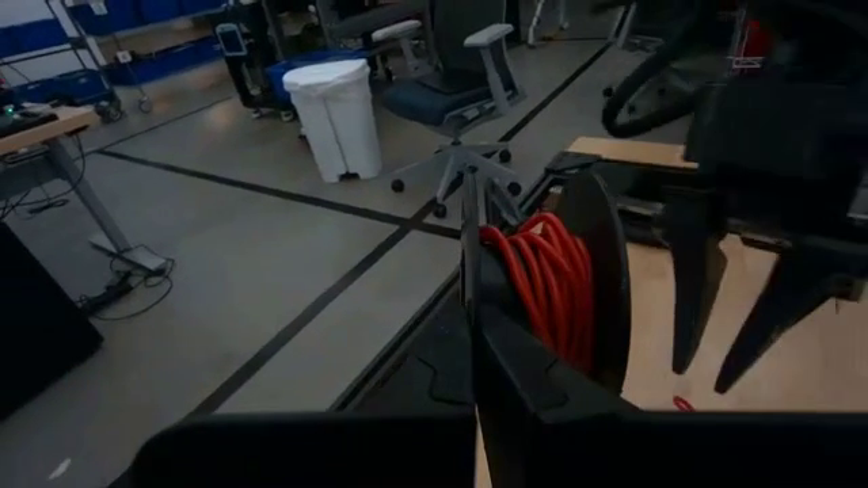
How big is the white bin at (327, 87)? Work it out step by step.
True size ≈ 61.1 cm
Edge pixels: (324, 64), (339, 177)
Apparent size = √((339 − 324)² + (177 − 64)²) = 114 px
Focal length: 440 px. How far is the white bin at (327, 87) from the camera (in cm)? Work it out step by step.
Depth = focal length × true size ÷ apparent size = 440 × 61.1 ÷ 114 = 235.8 cm
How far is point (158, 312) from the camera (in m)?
1.817
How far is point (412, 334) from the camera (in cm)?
40.1
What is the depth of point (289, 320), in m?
1.646
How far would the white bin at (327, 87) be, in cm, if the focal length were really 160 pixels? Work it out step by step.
Depth = focal length × true size ÷ apparent size = 160 × 61.1 ÷ 114 = 85.8 cm
